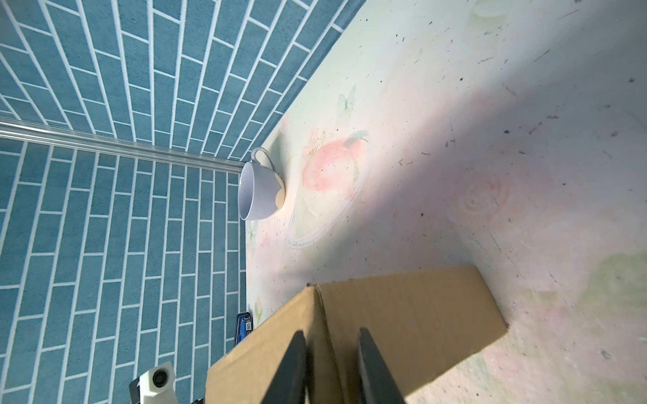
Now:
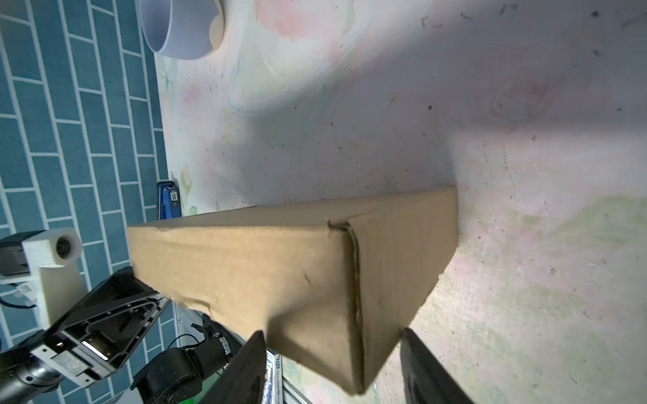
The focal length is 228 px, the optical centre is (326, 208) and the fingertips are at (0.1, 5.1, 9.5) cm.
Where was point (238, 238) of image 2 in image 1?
[268, 326]
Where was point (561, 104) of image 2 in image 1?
[517, 190]
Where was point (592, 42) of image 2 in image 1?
[515, 147]
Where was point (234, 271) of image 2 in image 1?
[263, 359]
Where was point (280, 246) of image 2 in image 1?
[287, 316]
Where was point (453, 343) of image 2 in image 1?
out of view
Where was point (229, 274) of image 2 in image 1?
[261, 364]
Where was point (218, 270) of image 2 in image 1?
[255, 366]
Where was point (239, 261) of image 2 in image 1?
[267, 346]
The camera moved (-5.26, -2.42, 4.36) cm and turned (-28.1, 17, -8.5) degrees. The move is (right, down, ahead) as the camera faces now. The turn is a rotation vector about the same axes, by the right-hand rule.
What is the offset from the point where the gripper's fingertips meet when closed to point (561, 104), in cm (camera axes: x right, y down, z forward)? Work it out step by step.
Match in image 1: (517, 190)
Lens distortion: small
Corrected for the turn = (517, 190) rotated by (28.1, -17, 8.5) degrees = (446, 103)
Parallax in x = 446 − 561 = -115 px
Pixels from centre = 446 − 326 = 120 px
Depth = (focal length × move right − pixels from centre × move ahead) / parallax = (228 × (-5.26) − 120 × 4.36) / (-115) = (-1199.28 − 523.2) / (-115) = -1722.48 / (-115) = 15.0 cm
Right of the camera ≈ 15.5 cm
Down from the camera ≈ -6.5 cm
From the fingertips = (right, down, depth) − fingertips = (15.5, -6.5, 15.0) − (0.1, 5.1, 9.5) = (15.4, -11.6, 5.5) cm
Between the fingers? no
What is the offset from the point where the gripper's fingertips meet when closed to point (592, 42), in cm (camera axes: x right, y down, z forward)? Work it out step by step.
Match in image 1: (515, 147)
Lens distortion: small
Corrected for the turn = (515, 147) rotated by (28.1, -17, 8.5) degrees = (464, 55)
Parallax in x = 464 − 592 = -128 px
Pixels from centre = 464 − 326 = 138 px
Depth = (focal length × move right − pixels from centre × move ahead) / parallax = (228 × (-5.26) − 138 × 4.36) / (-128) = (-1199.28 − 601.68) / (-128) = -1800.96 / (-128) = 14.1 cm
Right of the camera ≈ 16.5 cm
Down from the camera ≈ -9.7 cm
From the fingertips = (right, down, depth) − fingertips = (16.5, -9.7, 14.1) − (0.1, 5.1, 9.5) = (16.4, -14.8, 4.6) cm
Between the fingers? no
